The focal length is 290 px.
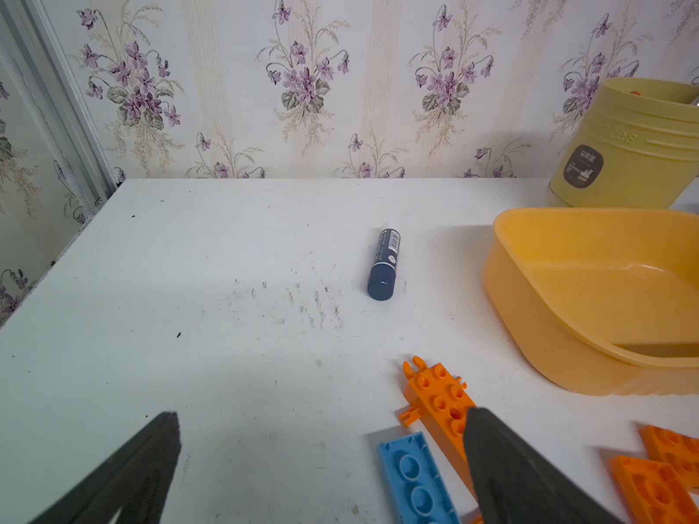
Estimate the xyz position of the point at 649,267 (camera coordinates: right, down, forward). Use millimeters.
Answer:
(332, 5, 357)

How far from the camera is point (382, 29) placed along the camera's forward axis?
0.39 meters

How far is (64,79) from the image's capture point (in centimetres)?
34.4

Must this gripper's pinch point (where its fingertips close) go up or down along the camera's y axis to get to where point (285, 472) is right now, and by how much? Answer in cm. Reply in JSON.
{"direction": "down", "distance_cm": 7.6}

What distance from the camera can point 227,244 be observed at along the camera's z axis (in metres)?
0.34

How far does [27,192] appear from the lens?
322mm

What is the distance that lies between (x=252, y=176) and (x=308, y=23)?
21.1 cm

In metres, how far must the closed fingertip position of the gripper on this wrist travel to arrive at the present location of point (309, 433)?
0.13

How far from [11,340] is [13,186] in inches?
7.53

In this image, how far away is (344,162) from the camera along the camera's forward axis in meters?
0.48

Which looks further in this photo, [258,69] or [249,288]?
[258,69]

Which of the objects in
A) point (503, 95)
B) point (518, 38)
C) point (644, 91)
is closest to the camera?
point (644, 91)

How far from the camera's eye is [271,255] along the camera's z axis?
0.33 m

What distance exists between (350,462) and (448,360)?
11.1 cm

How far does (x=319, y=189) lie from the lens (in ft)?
1.45

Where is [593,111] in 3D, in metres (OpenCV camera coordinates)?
(0.254, -0.148, 0.330)

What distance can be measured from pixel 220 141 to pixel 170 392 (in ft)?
1.14

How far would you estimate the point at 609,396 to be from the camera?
246 mm

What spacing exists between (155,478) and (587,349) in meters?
0.24

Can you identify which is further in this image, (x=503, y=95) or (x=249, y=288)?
(x=503, y=95)

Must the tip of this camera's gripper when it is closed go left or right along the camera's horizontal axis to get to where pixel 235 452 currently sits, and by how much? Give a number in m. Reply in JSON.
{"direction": "left", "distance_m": 0.067}

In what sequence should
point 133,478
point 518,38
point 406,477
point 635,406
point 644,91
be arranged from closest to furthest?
point 133,478
point 406,477
point 635,406
point 644,91
point 518,38

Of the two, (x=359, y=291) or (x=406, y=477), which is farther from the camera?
(x=359, y=291)

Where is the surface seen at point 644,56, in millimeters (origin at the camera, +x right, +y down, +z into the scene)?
(435, -285, 472)

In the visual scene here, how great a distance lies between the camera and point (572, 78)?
0.47 meters

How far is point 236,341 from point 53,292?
0.20 metres

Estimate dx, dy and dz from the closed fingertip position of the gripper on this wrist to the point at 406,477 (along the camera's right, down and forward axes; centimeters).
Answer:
(4.3, 7.2, 8.9)
